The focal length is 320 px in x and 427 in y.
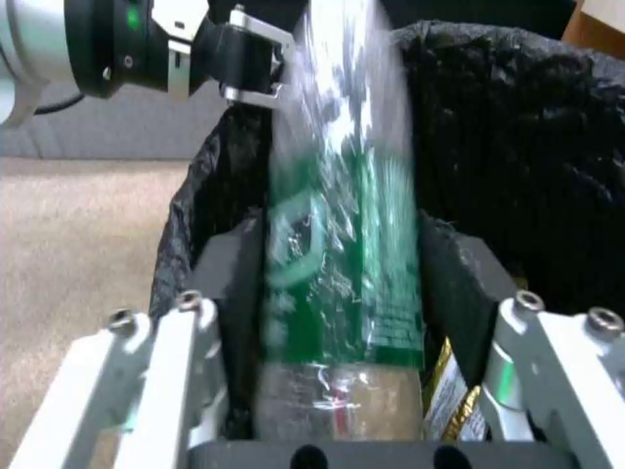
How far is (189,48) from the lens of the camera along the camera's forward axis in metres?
0.191

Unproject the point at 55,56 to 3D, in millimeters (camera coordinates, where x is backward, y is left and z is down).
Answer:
(-186, 151, -78)

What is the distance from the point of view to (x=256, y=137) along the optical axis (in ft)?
0.742

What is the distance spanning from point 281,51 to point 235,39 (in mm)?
31

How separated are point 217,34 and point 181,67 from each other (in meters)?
0.027

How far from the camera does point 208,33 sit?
7.64 inches

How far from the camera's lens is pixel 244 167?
226mm

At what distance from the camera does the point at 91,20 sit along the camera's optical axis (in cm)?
17.9

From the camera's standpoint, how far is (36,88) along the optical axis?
0.661ft

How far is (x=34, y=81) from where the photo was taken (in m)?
0.196

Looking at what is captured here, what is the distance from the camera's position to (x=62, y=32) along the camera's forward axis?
0.180m

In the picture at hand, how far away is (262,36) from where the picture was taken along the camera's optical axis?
0.648 feet

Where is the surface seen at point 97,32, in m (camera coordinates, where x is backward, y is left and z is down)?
(-0.181, 0.124, -0.087)

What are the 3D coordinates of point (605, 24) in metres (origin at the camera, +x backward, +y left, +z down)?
(-0.610, -0.558, -0.302)
